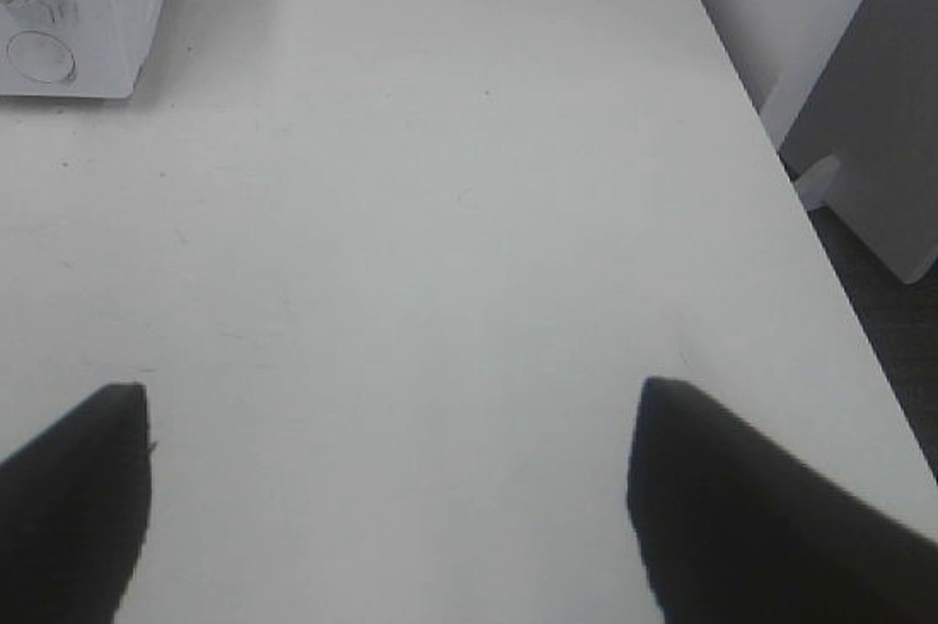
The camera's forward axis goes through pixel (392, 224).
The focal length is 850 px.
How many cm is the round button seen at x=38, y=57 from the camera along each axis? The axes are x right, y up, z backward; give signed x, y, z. (-20.2, 9.4, -49.1)
